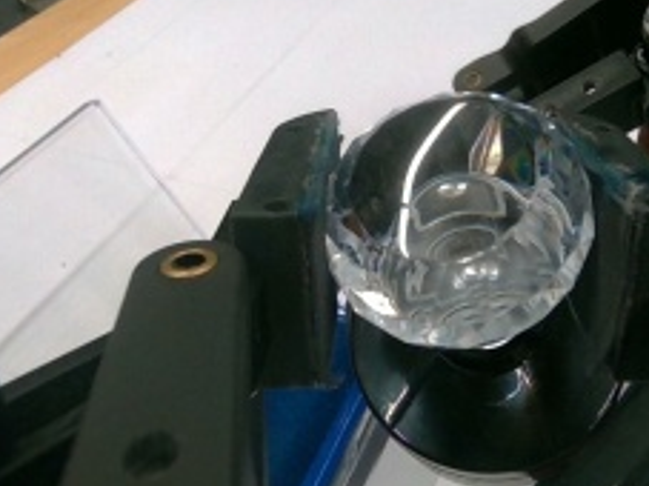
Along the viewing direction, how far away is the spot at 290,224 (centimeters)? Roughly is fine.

It's roughly 8 centimeters from the lens.

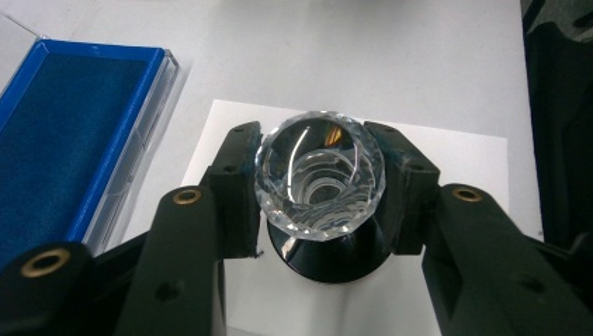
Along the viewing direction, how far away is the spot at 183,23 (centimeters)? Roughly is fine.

It's roughly 20 centimeters from the lens.

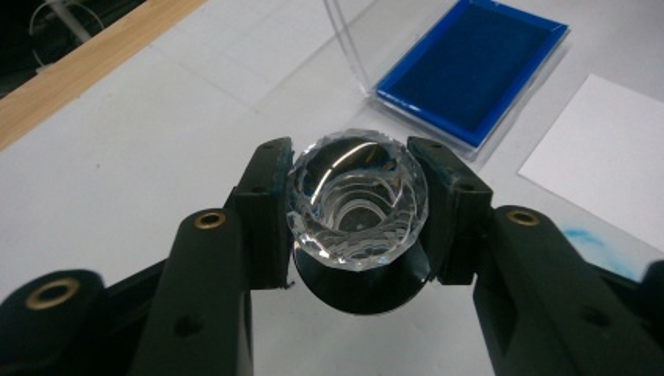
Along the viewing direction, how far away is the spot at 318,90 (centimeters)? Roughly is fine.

It's roughly 27 centimeters from the lens.

